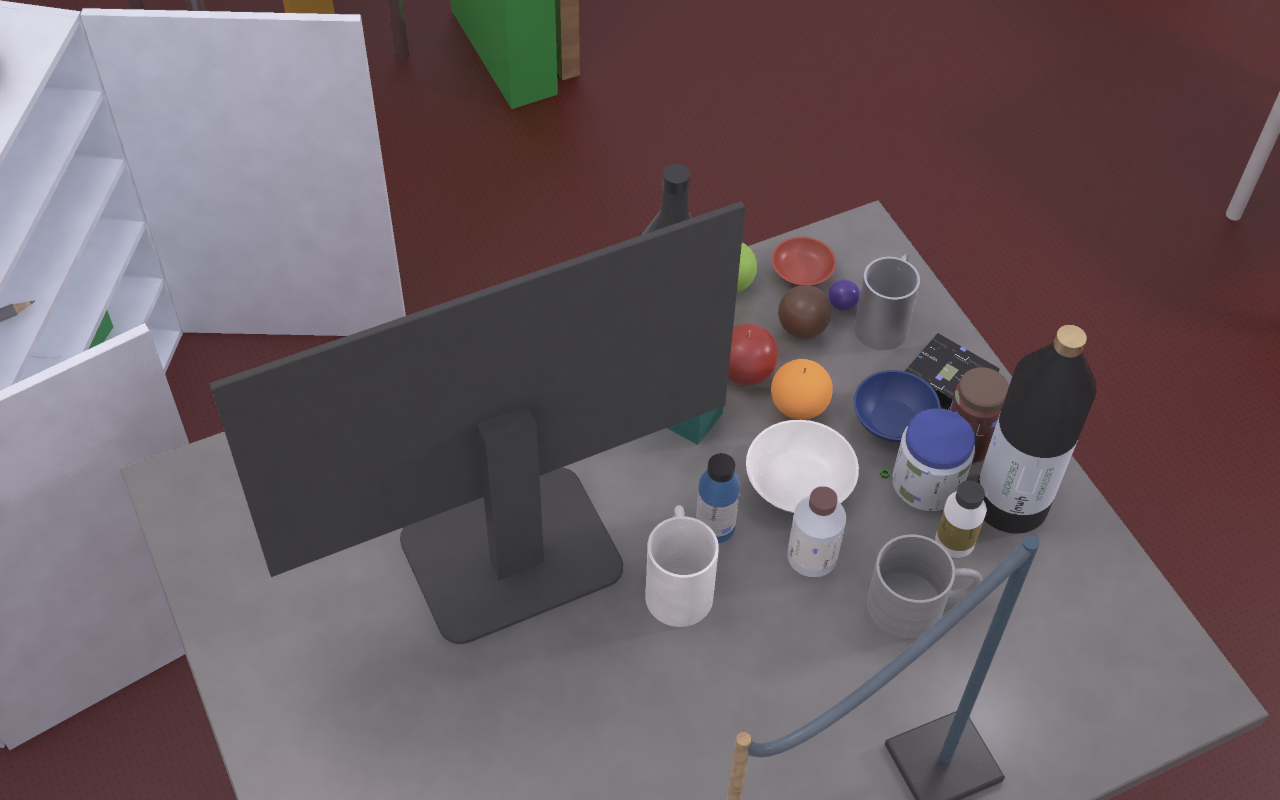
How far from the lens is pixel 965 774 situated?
5.670ft

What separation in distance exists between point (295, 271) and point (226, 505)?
872 mm

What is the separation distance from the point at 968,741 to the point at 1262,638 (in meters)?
1.00

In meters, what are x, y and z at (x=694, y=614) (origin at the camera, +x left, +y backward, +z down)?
(-0.060, -1.825, 0.235)

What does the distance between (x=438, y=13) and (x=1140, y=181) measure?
1.42 m

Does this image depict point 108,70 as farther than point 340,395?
Yes

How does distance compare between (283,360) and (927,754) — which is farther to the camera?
(927,754)

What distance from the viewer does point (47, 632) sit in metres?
2.26

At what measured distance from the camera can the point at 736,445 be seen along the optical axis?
1.99 metres

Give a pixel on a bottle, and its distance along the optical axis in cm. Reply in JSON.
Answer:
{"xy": [719, 496], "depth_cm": 183.1}

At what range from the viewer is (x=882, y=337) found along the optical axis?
205.7 cm

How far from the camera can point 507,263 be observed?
2969 millimetres

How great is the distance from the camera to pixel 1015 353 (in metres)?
2.87

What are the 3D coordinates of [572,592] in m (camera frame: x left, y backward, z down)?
(0.075, -1.853, 0.214)

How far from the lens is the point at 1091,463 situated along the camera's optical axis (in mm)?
2736

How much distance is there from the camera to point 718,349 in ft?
5.75

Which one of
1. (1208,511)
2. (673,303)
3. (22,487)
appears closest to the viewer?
(673,303)

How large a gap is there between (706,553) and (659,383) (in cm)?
20.8
